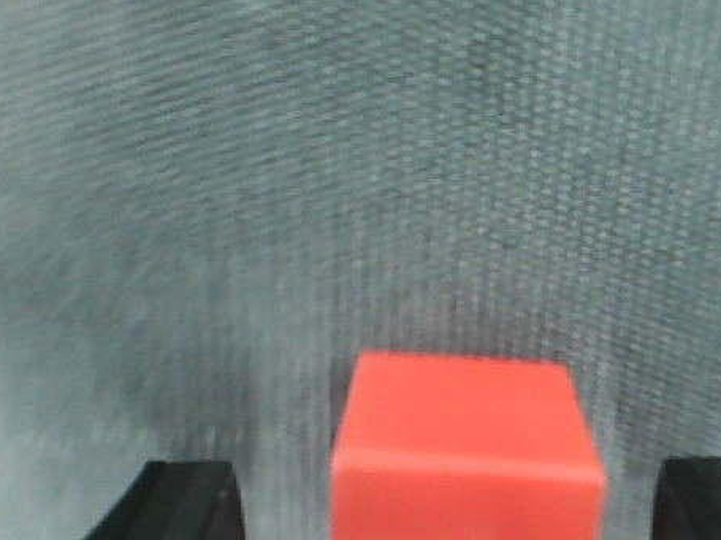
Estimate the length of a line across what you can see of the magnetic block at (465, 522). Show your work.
Physical size ≈ 3.4 cm
Endpoints: (331, 516), (598, 528)
Apparent size = √((598 - 331)² + (528 - 516)²) = 267 px
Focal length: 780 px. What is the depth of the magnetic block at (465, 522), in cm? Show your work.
Depth = focal length · physical size / apparent size = 780 · 3.4 / 267 = 9.9 cm
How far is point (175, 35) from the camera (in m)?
0.114
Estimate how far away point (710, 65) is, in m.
0.114
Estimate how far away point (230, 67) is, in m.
0.116
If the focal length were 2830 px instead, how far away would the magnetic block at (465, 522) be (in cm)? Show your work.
Depth = focal length · physical size / apparent size = 2830 · 3.4 / 267 = 36.0 cm
